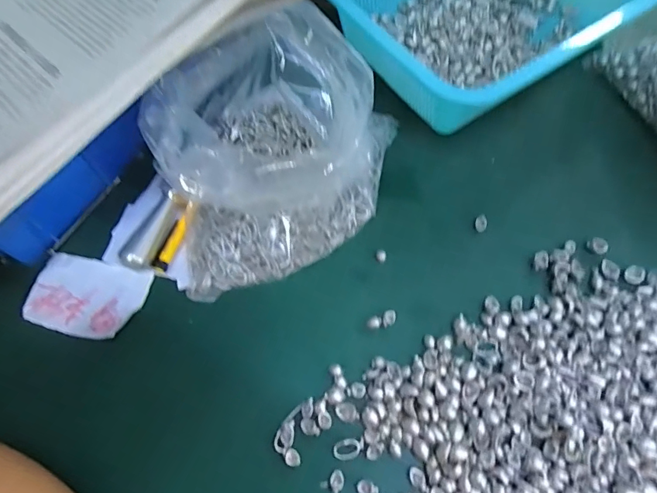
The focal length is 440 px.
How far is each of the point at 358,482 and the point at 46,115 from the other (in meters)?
0.269

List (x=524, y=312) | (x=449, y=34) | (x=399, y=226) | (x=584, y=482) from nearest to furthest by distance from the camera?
(x=584, y=482), (x=524, y=312), (x=399, y=226), (x=449, y=34)

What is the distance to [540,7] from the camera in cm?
41.4

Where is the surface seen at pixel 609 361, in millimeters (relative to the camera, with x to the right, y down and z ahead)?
(180, 73, 280)

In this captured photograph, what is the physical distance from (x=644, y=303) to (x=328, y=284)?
8.38 inches

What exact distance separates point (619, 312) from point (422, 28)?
28.2cm

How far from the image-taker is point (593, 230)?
0.330 meters

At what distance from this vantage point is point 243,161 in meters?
0.267

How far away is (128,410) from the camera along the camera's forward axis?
268mm

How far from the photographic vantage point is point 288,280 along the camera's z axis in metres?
0.310

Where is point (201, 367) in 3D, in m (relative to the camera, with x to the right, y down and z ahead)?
(-0.084, 0.080, 0.290)

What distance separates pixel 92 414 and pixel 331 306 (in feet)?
0.527

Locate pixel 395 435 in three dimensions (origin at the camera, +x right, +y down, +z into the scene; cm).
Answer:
(4.1, 11.4, 26.4)

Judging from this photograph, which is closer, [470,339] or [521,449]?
[521,449]

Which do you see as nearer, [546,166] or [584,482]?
[584,482]

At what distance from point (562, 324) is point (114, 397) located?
0.953ft

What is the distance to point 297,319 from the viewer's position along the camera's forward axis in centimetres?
30.3

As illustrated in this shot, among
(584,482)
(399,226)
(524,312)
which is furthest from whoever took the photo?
(399,226)

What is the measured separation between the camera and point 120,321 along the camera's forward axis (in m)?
0.297

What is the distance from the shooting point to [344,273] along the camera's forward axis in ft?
1.021

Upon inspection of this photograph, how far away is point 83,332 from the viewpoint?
11.54 inches

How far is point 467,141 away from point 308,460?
267mm

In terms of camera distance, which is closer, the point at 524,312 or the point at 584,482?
the point at 584,482
